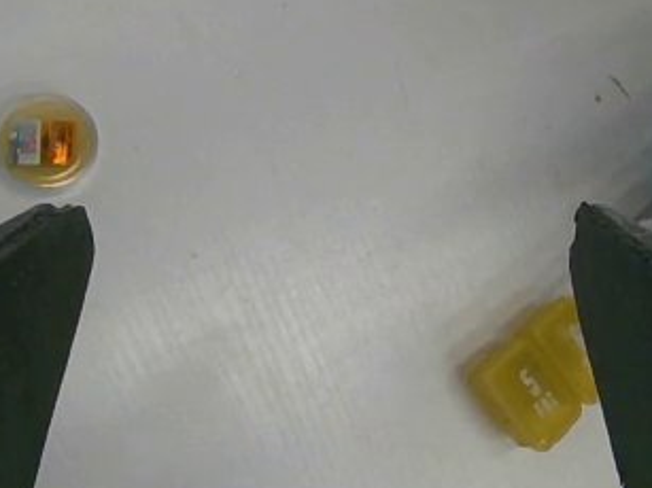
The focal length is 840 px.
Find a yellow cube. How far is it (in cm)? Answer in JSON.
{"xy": [519, 387], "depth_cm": 34.0}
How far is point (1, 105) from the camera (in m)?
0.338
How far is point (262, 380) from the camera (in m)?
0.334
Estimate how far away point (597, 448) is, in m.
0.366
